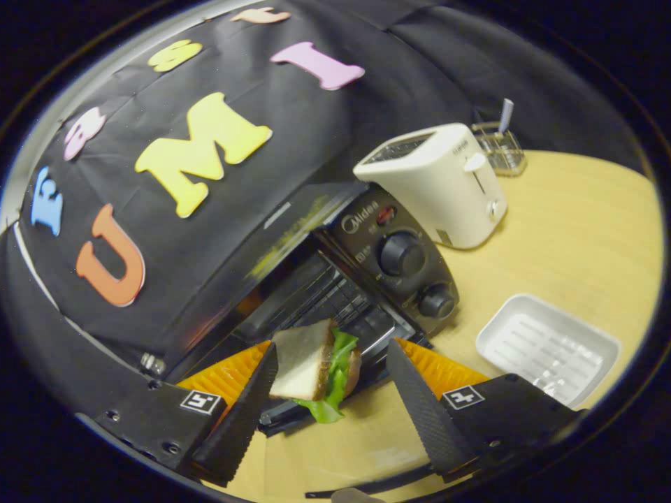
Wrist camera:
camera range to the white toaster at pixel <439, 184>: 23.2 cm
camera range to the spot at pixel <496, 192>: 24.0 cm
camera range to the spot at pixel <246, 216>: 52.0 cm
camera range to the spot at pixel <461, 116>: 59.4 cm
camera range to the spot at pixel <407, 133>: 56.0 cm
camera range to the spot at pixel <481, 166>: 20.4 cm
